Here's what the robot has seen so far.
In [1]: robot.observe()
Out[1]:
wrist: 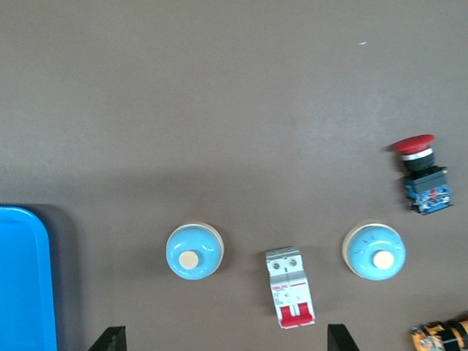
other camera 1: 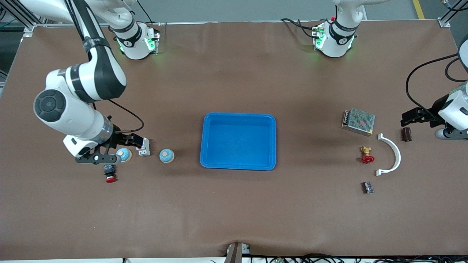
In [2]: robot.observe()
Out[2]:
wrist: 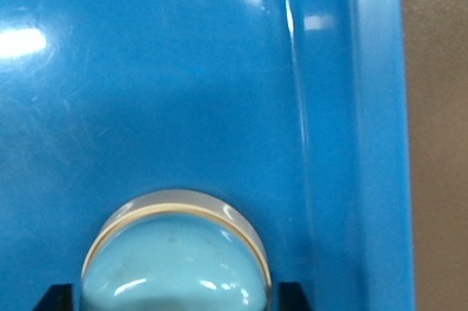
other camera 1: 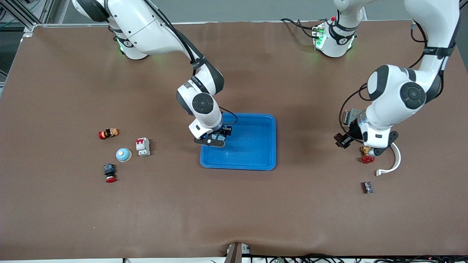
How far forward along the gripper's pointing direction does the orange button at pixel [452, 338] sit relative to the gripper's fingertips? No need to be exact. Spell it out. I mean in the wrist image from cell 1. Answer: one hundred ninety-four millimetres
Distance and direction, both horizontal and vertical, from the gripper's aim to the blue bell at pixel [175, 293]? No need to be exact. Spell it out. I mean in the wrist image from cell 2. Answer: two millimetres to the right, nineteen millimetres up
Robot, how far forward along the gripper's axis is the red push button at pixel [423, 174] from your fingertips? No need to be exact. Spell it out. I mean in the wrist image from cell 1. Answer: one hundred ninety-four millimetres
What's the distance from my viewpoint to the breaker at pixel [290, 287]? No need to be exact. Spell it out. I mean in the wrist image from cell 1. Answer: three hundred thirty millimetres
